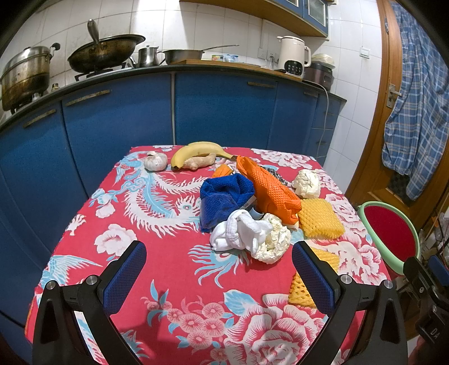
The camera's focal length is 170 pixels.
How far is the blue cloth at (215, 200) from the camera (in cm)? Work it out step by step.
True span: about 7.9 cm
Endpoints: (200, 213), (244, 176)
Span in pixels = sqrt((244 - 200)^2 + (213 - 176)^2) = 57 px
Depth = focal length * true span / span in pixels = 170 * 7.9 / 57 = 23.6 cm
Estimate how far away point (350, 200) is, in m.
1.136
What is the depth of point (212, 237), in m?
0.217
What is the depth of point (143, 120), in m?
0.501
